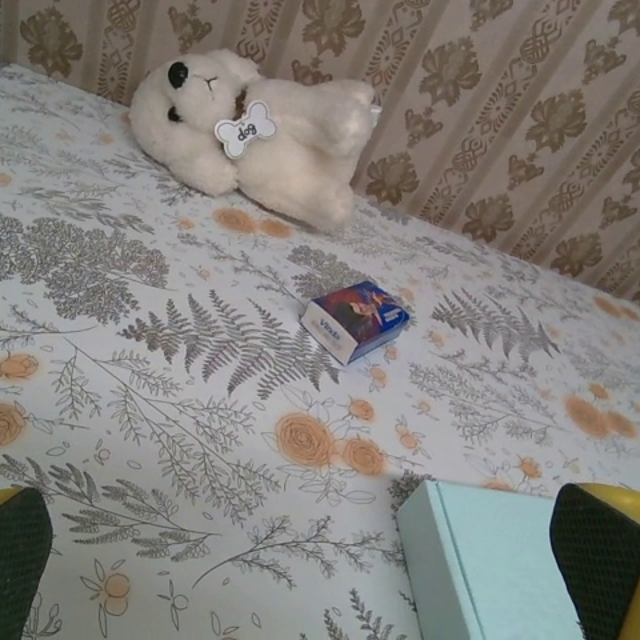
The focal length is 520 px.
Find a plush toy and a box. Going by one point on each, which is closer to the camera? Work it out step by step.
Plush toy: at (279, 140), depth: about 46.8 cm
Box: at (356, 319), depth: about 39.3 cm
Depths: 39.3 < 46.8
Closer to the camera: box
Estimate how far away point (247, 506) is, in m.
0.28
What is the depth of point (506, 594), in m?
0.25
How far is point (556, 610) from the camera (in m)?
0.26
